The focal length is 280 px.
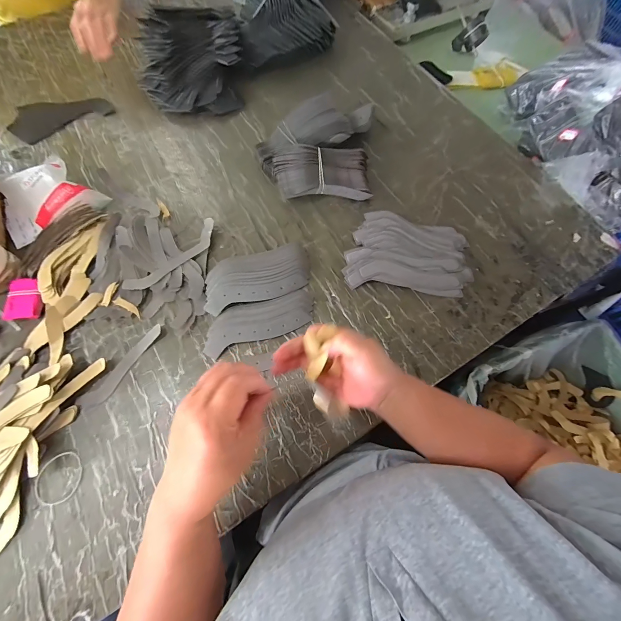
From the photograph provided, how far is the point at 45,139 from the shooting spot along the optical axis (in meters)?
0.581

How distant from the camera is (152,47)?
1.913 ft

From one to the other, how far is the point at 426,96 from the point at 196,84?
49.9cm

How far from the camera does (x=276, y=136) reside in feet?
1.713

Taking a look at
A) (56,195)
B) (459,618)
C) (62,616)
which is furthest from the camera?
(56,195)

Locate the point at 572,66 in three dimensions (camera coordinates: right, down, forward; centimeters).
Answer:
(55.1, -51.4, 59.3)

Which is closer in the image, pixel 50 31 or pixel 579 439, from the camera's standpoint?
pixel 579 439

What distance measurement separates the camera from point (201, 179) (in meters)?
0.557

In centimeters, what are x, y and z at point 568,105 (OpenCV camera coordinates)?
(51.1, -40.6, 55.8)

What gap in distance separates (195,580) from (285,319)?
30.1cm

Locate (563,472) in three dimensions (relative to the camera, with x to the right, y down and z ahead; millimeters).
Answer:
(235, 150, 261)

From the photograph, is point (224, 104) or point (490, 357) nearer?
point (490, 357)

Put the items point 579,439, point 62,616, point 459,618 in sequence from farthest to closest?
point 579,439 > point 62,616 > point 459,618

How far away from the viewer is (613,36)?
1620 millimetres

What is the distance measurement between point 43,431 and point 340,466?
0.400 metres

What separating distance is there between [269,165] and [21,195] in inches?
17.33

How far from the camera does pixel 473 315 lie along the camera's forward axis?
44.9 cm

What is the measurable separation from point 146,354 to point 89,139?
1.604 ft

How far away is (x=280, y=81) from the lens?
63.9 cm

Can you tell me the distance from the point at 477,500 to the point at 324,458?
0.194 metres

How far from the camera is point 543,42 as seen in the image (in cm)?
100.6

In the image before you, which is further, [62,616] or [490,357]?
[490,357]

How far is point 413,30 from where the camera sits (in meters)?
0.766
